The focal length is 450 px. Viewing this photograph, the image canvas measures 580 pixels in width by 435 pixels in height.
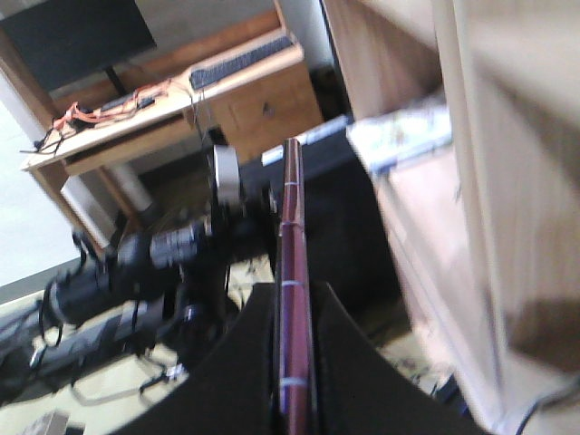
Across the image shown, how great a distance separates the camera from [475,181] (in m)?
0.369

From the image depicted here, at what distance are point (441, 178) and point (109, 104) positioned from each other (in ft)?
5.616

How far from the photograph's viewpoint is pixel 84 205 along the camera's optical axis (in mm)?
2208

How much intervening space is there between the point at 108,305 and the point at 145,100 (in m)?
1.553

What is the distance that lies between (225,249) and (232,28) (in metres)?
1.867

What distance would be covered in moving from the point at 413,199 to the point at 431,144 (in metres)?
0.133

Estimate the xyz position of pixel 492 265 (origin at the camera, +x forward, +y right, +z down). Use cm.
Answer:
(40.9, 18.5, 5.8)

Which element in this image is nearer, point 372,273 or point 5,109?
point 372,273

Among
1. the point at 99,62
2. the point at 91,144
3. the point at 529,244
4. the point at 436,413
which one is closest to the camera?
the point at 436,413

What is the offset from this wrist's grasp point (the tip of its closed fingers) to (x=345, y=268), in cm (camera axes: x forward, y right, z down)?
(128.6, 17.7, 18.0)

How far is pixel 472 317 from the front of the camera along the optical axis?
0.532m

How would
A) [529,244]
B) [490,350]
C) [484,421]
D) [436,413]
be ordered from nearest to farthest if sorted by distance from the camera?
[436,413]
[529,244]
[490,350]
[484,421]

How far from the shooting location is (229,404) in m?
0.064

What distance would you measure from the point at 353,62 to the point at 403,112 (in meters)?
0.142

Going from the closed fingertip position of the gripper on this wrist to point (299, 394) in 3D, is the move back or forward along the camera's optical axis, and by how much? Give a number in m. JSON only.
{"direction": "back", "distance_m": 0.042}

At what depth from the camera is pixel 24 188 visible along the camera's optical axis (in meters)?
2.014

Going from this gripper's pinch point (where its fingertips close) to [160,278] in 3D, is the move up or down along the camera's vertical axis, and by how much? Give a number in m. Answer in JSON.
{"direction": "down", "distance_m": 0.052}

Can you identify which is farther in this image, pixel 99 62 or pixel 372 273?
pixel 99 62

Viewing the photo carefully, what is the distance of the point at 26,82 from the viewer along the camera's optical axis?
1.947 metres

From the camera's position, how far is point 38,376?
54.4 centimetres

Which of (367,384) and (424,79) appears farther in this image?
(424,79)

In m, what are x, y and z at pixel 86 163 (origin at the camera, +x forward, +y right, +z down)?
(1.727, -0.778, -0.147)

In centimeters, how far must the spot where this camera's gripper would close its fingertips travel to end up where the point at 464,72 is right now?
25.2

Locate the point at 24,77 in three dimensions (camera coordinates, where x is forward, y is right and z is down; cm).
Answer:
(194.5, -114.0, -53.7)

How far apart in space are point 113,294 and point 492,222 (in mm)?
385

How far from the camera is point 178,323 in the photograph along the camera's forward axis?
503 millimetres

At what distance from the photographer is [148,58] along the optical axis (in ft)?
6.973
